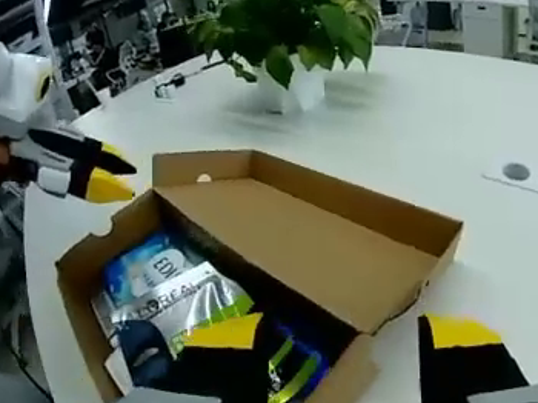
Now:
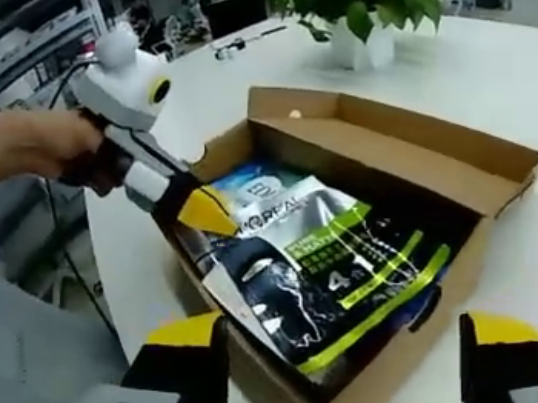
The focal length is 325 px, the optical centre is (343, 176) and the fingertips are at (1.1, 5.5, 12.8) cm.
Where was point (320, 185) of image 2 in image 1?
[213, 271]
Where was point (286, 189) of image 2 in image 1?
[185, 270]
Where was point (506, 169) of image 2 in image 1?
[421, 241]
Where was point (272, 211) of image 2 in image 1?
[169, 294]
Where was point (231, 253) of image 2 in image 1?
[129, 335]
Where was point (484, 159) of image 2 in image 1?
[398, 229]
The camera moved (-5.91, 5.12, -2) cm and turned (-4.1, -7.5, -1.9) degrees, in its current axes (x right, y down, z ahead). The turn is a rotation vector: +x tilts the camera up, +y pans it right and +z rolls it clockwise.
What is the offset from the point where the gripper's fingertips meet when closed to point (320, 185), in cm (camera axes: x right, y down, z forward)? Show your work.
Same point in image 1: (213, 271)
Lens distortion: too large to triangulate
Depth by eye ≈ 29.7 cm
Right of the camera = (x - centre x) * depth / focal length = (320 - 343) * 29.7 / 325 = -2.1 cm
Down from the camera = (y - centre y) * depth / focal length = (185 - 176) * 29.7 / 325 = 0.8 cm
From the fingertips = (right, down, depth) - fingertips = (-2.1, 0.8, 29.7) - (1.1, 5.5, 12.8) = (-3.2, -4.7, 16.9) cm
Between the fingers? no
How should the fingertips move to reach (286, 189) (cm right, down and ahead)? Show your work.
Same point in image 1: (185, 270)
Lens distortion: too large to triangulate
Depth by eye ≈ 31.0 cm
Right of the camera = (x - centre x) * depth / focal length = (286 - 343) * 31.0 / 325 = -5.4 cm
Down from the camera = (y - centre y) * depth / focal length = (189 - 176) * 31.0 / 325 = 1.2 cm
From the fingertips = (right, down, depth) - fingertips = (-5.4, 1.2, 31.0) - (1.1, 5.5, 12.8) = (-6.5, -4.3, 18.2) cm
Between the fingers? no
